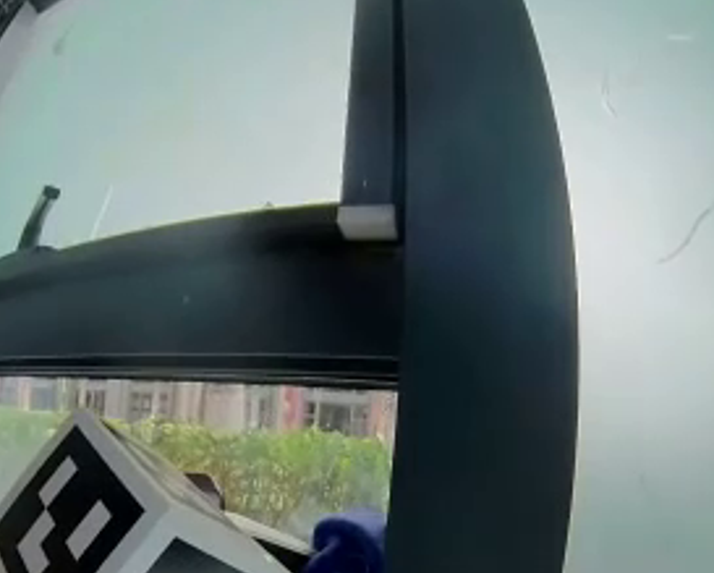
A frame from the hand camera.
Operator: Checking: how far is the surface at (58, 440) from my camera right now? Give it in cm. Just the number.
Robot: 9.6
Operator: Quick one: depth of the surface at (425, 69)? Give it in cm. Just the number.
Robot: 20.4
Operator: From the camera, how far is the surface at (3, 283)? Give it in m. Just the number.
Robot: 0.288
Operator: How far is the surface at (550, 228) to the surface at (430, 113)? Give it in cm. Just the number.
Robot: 7.7
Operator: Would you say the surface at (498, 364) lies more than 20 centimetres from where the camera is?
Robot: No
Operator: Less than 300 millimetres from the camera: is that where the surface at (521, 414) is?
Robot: Yes
